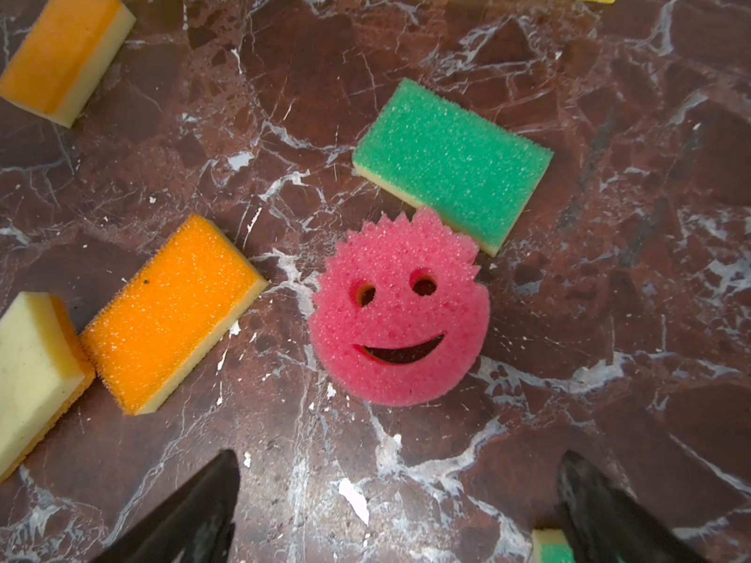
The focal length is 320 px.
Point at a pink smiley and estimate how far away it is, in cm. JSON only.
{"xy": [396, 312], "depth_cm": 17.8}
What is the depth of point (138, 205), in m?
0.258
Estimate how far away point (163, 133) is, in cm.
26.9
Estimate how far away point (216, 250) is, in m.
0.218
